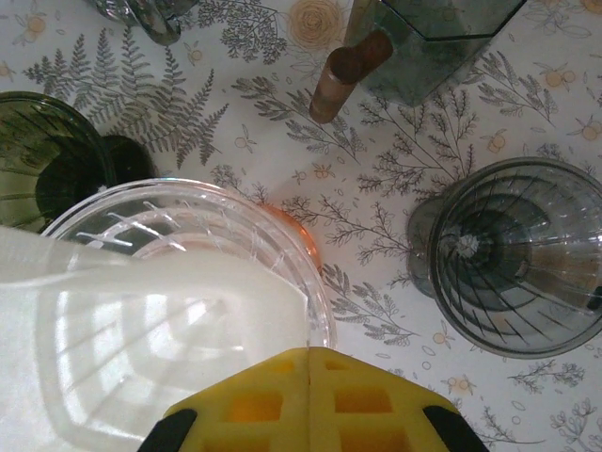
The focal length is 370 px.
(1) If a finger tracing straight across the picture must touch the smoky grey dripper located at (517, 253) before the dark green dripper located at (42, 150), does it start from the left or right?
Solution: right
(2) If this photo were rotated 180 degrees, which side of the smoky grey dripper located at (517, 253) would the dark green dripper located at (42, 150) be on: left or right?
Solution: right
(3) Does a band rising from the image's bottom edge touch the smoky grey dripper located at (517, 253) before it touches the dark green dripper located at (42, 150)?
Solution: yes
